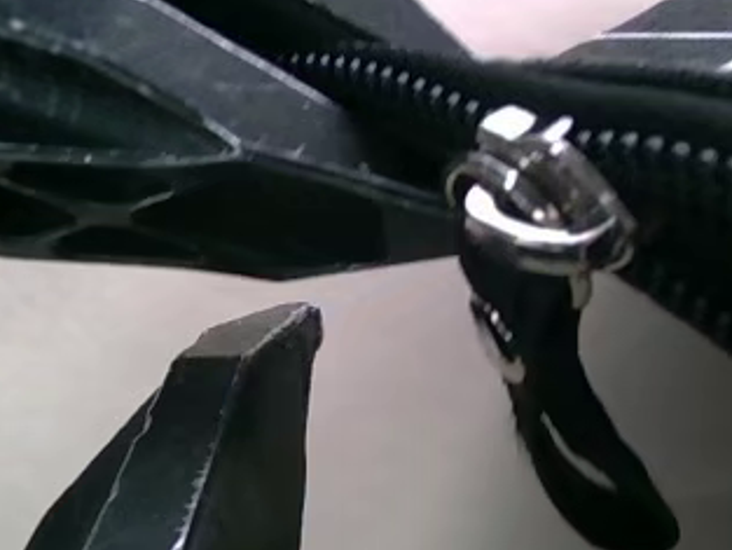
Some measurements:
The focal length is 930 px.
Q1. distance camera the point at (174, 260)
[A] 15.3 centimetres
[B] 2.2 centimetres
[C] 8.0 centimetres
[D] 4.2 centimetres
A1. C

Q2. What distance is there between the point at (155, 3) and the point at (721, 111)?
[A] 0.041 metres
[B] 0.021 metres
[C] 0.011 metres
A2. A

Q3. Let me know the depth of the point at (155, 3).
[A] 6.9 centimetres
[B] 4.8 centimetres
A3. A

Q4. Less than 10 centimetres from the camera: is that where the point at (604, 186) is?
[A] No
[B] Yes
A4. B

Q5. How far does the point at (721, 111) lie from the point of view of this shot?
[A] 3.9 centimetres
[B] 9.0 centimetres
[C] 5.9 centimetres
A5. C

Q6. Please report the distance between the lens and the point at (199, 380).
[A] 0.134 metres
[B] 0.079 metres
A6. B

